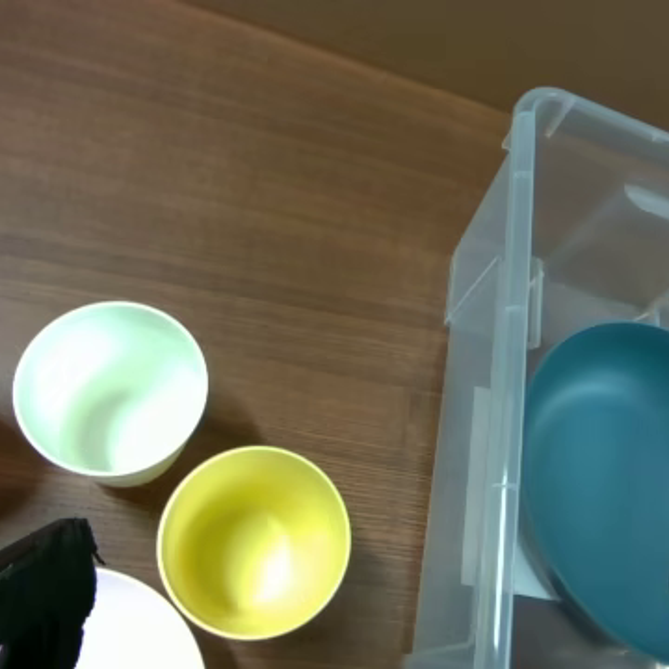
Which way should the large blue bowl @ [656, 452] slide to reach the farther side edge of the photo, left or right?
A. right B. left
B.

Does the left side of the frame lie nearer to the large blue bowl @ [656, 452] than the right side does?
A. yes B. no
B.

